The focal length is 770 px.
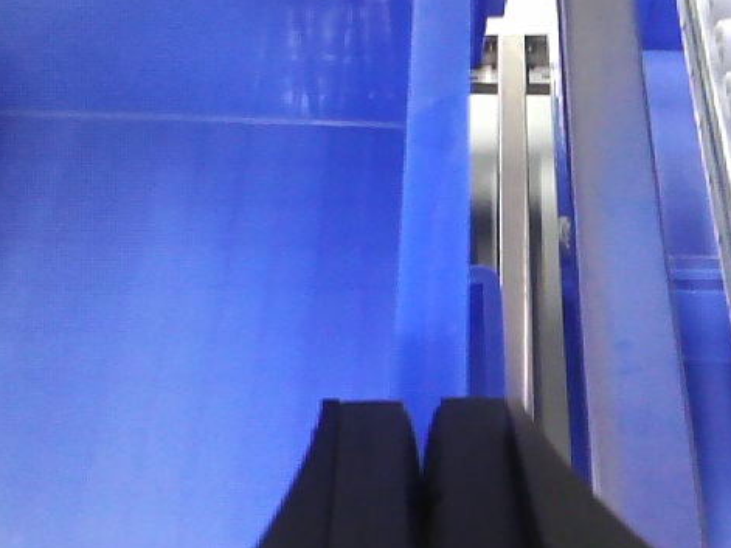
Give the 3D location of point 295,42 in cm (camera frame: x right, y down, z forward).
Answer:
(-2.9, -9.6, 31.6)

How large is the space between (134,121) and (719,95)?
0.957ft

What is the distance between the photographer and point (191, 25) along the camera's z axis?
0.312 meters

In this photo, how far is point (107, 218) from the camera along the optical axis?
0.347 m

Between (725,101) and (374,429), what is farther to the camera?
(725,101)

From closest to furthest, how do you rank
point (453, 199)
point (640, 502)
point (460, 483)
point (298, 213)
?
1. point (460, 483)
2. point (453, 199)
3. point (640, 502)
4. point (298, 213)

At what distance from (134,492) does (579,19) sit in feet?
0.941

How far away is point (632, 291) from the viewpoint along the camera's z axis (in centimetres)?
29.2

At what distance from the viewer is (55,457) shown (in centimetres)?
30.2

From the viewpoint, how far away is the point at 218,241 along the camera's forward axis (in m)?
0.338

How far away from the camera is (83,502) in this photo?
0.964 feet

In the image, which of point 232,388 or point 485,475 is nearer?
point 485,475

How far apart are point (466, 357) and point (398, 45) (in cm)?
19.5

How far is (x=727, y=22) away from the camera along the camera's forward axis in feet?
1.315

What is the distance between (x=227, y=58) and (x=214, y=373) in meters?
0.132

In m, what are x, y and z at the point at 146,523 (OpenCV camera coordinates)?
(-0.079, 0.090, 0.288)

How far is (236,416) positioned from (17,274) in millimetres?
119

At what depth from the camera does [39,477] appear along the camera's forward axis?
0.299 metres

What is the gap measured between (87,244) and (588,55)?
0.797 feet

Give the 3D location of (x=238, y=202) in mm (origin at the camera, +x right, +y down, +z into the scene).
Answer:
(-57, -32, 346)

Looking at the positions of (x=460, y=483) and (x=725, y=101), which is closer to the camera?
(x=460, y=483)

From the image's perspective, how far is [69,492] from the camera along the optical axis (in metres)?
0.296

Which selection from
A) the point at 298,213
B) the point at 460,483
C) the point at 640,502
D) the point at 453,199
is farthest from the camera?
the point at 298,213
